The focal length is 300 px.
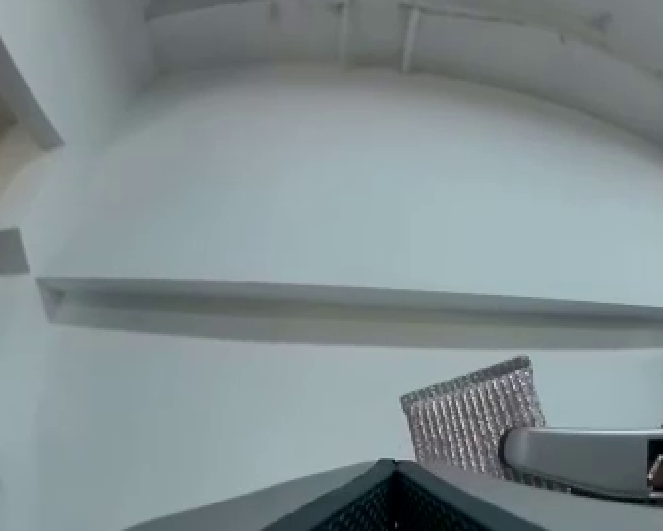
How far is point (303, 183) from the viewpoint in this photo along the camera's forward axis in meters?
1.189

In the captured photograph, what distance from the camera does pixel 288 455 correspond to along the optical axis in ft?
2.708

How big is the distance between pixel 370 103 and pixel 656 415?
2.049m

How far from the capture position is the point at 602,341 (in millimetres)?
880

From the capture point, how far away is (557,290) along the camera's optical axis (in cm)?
86.7

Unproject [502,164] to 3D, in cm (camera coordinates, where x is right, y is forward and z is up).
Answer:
(77.4, 122.6, 50.4)

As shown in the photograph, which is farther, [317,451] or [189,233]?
[189,233]

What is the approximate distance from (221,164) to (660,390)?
220.0cm

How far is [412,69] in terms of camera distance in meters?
1.750

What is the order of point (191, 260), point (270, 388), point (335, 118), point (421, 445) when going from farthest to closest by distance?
1. point (335, 118)
2. point (191, 260)
3. point (270, 388)
4. point (421, 445)

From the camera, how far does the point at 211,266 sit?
101.9 centimetres

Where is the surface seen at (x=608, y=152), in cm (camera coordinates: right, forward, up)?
(169.5, 135.1, 81.2)

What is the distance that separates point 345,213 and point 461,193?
0.478m

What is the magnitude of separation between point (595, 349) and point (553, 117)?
5.000 ft

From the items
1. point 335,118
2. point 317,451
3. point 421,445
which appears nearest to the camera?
point 421,445

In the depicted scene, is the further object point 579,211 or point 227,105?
point 227,105

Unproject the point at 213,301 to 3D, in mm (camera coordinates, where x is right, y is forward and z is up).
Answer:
(-448, 1119, -129)

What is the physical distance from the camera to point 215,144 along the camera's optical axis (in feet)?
4.533

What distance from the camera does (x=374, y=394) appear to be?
0.895 m

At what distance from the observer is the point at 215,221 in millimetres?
1125

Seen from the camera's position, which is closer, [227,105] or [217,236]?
[217,236]

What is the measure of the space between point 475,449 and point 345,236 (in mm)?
929

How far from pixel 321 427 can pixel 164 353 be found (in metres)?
0.640
